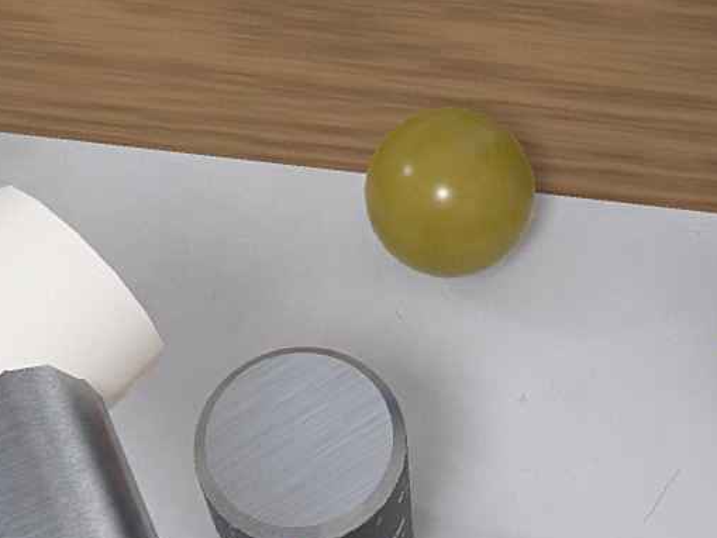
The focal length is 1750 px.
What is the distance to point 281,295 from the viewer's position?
0.704 metres

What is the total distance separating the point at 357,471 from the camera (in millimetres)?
536

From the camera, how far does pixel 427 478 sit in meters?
0.664

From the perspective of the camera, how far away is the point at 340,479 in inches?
21.07

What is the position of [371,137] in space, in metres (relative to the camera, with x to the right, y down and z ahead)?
(0.005, -0.055, 0.737)

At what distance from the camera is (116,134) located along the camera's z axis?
74.4 cm

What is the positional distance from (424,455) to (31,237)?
0.947 feet

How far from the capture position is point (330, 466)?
537mm

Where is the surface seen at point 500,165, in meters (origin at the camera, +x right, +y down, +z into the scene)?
(0.053, -0.039, 0.657)

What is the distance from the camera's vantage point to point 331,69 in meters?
0.754

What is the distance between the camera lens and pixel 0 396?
15.58 inches

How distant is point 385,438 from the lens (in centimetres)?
54.1

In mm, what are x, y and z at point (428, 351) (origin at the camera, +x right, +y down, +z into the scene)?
(28, 32, 689)
